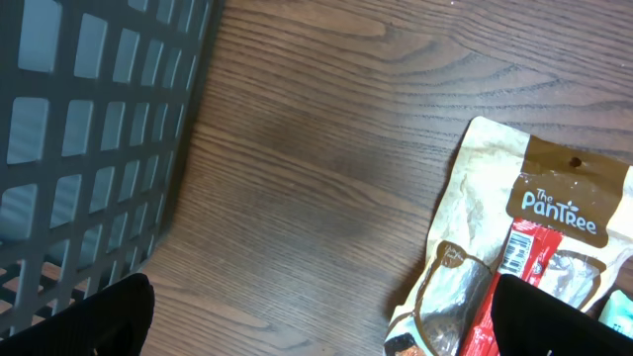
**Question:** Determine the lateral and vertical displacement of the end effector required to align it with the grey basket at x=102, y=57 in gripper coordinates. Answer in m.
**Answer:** 0.093 meters to the left, then 0.059 meters up

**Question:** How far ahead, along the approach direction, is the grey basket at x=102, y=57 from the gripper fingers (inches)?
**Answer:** 3.0 inches

